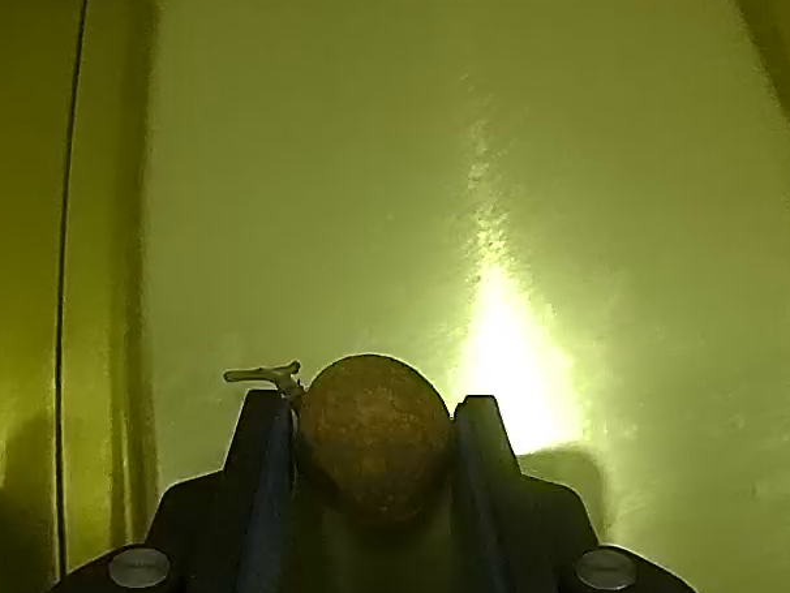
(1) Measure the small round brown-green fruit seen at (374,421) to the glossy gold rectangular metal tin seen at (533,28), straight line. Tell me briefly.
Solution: 8.9 centimetres or so.
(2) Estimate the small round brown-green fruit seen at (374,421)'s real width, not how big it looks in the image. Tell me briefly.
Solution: roughly 2.1 centimetres
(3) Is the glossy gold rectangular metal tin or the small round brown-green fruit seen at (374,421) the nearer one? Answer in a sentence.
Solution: The small round brown-green fruit is in front.
